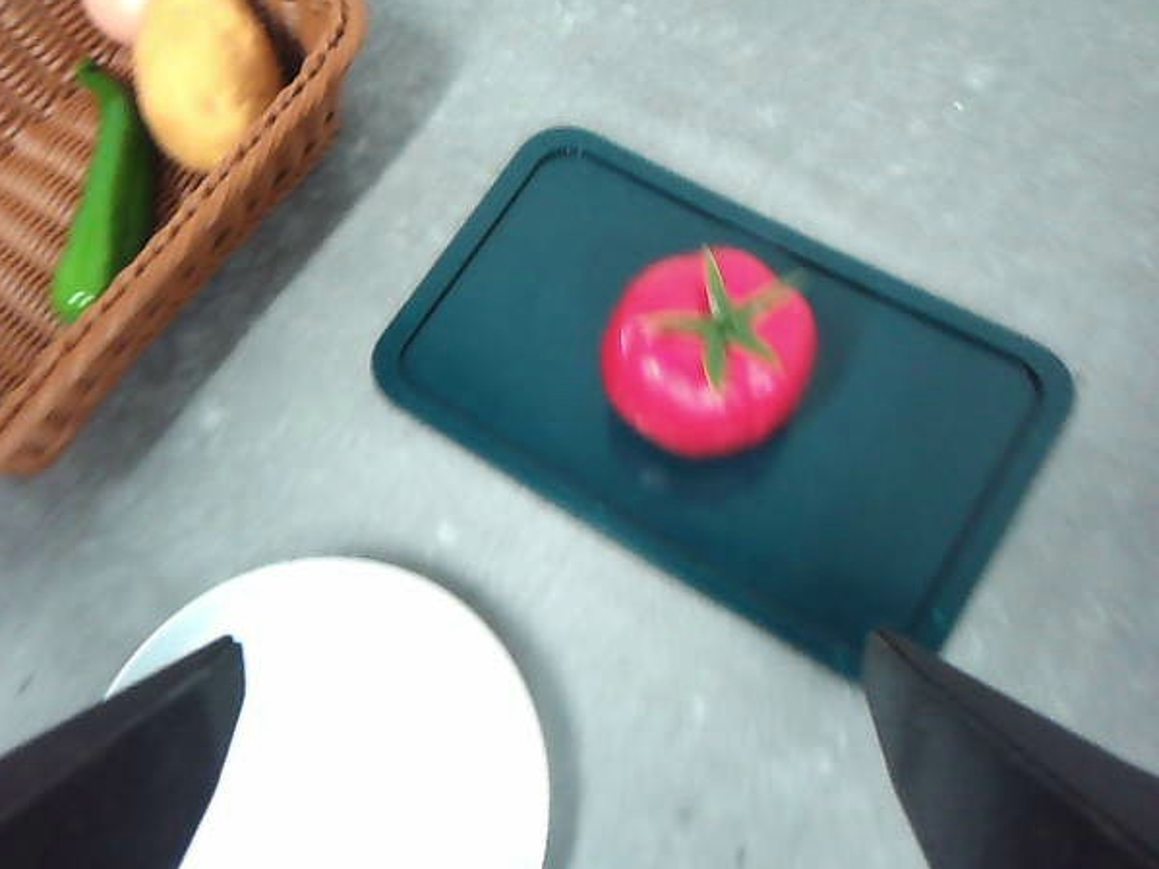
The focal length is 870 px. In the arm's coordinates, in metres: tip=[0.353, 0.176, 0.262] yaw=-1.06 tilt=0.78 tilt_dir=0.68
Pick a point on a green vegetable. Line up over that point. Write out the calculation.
Green vegetable: at (105, 204)
Going straight down, the gripper lands at: (646, 760)
Offset right in the picture ~ -0.229 m
Offset up in the picture ~ 0.229 m
Picture right, in the arm's axes = (cos(yaw), sin(yaw)) = (cos(-1.06), sin(-1.06)) = (0.489, -0.872)
Picture up, in the arm's axes = (-sin(yaw), cos(yaw)) = (0.872, 0.489)
Move = offset right * picture right + offset up * picture up = -0.229 * (0.489, -0.872) + 0.229 * (0.872, 0.489) = (0.088, 0.312) m
Goal = tip + move = (0.353, 0.176) + (0.088, 0.312) = (0.441, 0.488) m
Length of the move = sqrt(0.088**2 + 0.312**2) = 0.324 m
Lined up to begin with (within 0.02 m)? 0.324 >= 0.02, so no
